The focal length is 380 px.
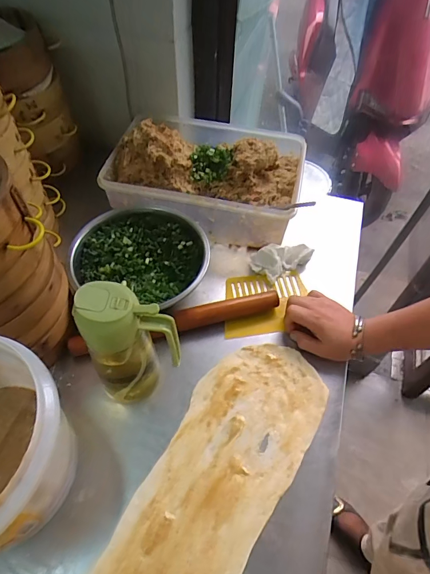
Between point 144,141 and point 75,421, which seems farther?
point 144,141

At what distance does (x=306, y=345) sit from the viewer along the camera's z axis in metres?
0.52

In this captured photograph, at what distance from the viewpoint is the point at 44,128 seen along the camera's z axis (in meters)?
0.63

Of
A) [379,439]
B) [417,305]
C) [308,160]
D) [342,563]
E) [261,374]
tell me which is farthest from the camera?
[308,160]

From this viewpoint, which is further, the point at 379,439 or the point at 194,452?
the point at 379,439

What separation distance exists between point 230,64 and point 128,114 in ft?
0.68

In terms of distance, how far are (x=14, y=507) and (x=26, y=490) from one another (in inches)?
0.53

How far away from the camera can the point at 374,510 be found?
108.1cm

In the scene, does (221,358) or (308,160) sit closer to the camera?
(221,358)

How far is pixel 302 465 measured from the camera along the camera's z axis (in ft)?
1.44

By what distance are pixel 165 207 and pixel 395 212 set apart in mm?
1755

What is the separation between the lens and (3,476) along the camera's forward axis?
39.8 cm

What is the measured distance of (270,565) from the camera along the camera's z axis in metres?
0.39

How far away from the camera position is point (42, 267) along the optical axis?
0.42 meters

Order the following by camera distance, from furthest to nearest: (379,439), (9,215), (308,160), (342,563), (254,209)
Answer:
1. (308,160)
2. (379,439)
3. (342,563)
4. (254,209)
5. (9,215)

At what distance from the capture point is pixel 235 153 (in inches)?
24.94

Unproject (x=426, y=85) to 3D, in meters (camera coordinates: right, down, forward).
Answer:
(0.892, -0.846, 1.579)

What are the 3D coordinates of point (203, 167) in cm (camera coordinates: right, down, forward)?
(-2.0, -20.4, 64.2)

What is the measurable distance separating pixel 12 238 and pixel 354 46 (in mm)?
1530

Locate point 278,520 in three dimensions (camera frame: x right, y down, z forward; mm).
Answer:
(69, 253, 407)

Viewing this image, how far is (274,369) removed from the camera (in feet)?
1.66

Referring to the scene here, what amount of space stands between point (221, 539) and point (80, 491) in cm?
16.3

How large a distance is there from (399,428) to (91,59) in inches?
51.12
